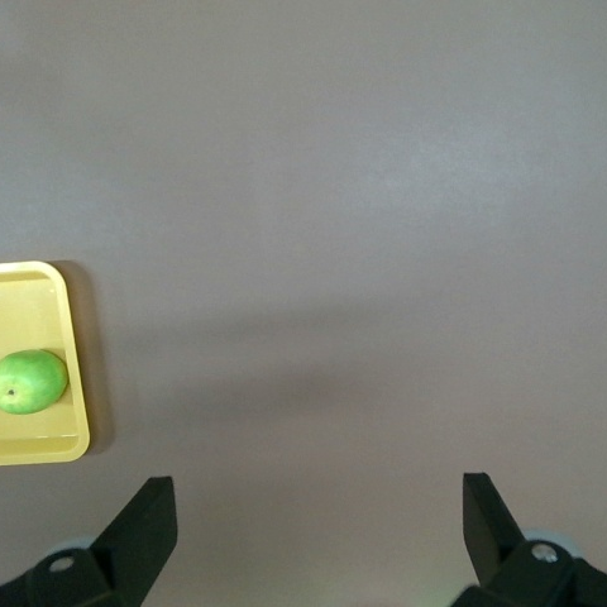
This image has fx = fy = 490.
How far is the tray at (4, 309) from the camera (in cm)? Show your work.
Physical size ≈ 26.4 cm
Opposite edges: (5, 263), (17, 463)
Apparent size = √((17 − 5)² + (463 − 263)²) = 200 px
Depth = focal length × physical size ÷ apparent size = 490 × 26.4 ÷ 200 = 64.7 cm
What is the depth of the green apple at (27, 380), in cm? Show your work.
Physical size ≈ 7.5 cm
Opposite edges: (27, 350), (27, 412)
Apparent size = 412 − 350 = 62 px
Depth = focal length × physical size ÷ apparent size = 490 × 7.5 ÷ 62 = 59.3 cm
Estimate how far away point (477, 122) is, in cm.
57.8
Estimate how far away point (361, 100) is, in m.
0.579
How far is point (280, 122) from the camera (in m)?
0.588
